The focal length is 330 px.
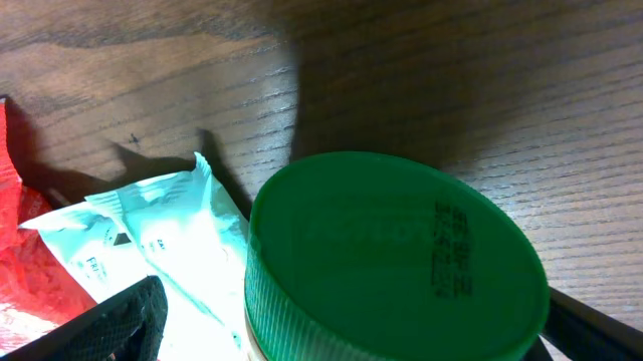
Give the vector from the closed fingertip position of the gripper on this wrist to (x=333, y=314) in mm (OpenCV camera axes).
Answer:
(3, -10, -36)

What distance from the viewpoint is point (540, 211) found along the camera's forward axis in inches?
4.17

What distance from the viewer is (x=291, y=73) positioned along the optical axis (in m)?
0.094

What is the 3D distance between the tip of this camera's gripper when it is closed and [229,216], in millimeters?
41

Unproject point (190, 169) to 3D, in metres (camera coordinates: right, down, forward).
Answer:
(-0.047, -0.003, 0.118)

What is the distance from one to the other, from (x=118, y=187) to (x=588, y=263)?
0.177 meters

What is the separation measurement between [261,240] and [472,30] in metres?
0.072

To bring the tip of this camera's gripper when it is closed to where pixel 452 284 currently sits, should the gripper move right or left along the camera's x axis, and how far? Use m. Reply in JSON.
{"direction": "right", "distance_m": 0.027}

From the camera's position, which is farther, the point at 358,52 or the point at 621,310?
the point at 621,310

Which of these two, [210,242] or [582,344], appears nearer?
[582,344]

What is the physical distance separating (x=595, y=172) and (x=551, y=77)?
0.035m

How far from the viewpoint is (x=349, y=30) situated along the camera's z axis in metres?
0.086

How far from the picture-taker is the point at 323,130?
10.2cm

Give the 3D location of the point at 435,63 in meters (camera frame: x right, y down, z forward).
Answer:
(0.031, -0.031, 0.087)

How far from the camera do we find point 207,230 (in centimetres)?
10.8

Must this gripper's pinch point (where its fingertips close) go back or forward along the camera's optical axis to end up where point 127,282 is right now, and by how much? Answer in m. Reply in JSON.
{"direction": "forward", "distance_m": 0.022}

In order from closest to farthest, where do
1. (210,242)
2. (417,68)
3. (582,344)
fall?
(582,344) → (417,68) → (210,242)

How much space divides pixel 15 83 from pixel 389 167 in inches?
5.00

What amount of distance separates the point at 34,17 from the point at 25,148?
2.13 inches

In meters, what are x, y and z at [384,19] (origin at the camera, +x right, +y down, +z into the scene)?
(0.017, -0.041, 0.083)

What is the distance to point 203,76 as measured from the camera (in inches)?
3.87

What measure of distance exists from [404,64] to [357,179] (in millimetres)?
34

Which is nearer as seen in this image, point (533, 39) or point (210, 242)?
point (533, 39)

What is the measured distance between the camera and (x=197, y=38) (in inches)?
3.64

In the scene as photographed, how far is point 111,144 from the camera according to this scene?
11.7 centimetres

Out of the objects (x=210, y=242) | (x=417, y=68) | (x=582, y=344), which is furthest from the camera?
(x=210, y=242)

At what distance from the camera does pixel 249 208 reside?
0.404 ft
